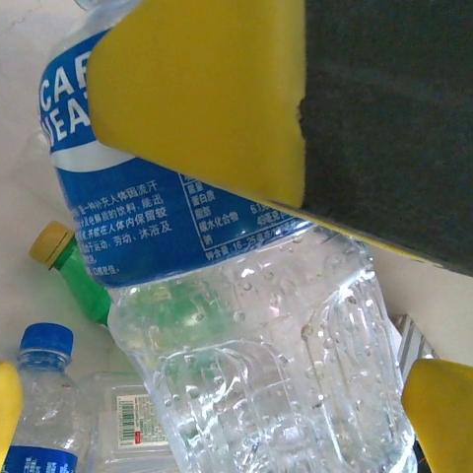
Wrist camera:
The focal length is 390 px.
Question: If the gripper moved left, as seen from its wrist camera, would that carry it toward the yellow cap located at (55, 236)?
Answer: yes

Question: If the camera rolled a half turn around its lens axis, which side of the image would the yellow cap located at (55, 236) be on, right or left?
Answer: right

